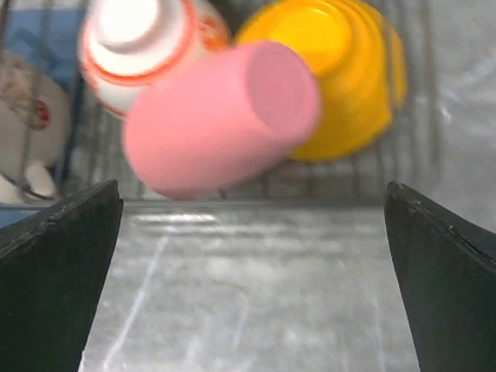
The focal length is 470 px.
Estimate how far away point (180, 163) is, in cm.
25.0
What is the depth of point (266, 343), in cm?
30.4
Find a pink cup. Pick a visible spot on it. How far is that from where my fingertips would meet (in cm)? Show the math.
Where the fingertips would meet: pixel (250, 194), depth ≈ 14.9 cm
Pink cup: pixel (224, 118), depth ≈ 22.1 cm
Ahead = object depth − fingertip depth = 22.1 − 14.9 = 7.2 cm
Right of the fingertips ≈ -1.5 cm
Down from the fingertips ≈ -2.7 cm
Straight-line distance = √(ahead² + right² + down²) = √(7.2² + (-1.5)² + (-2.7)²) = 7.8 cm
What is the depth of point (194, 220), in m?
0.338
